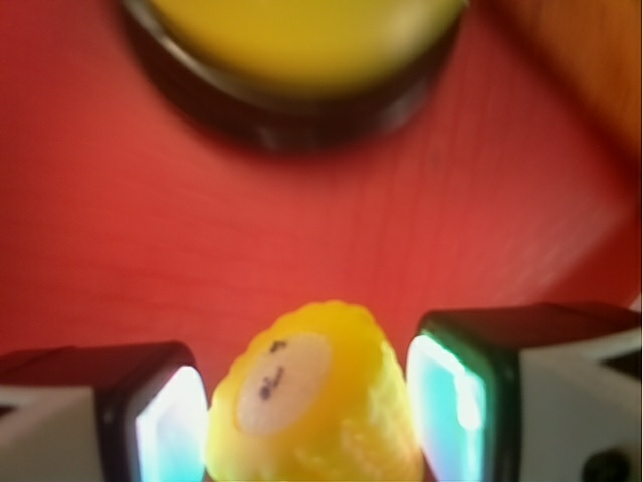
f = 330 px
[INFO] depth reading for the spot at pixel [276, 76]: 6.6 cm
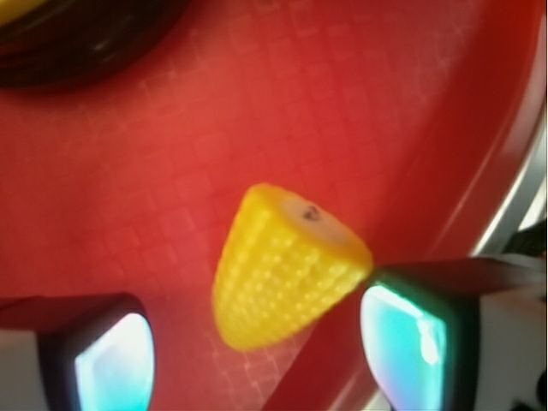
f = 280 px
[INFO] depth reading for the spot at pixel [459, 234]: 7.1 cm
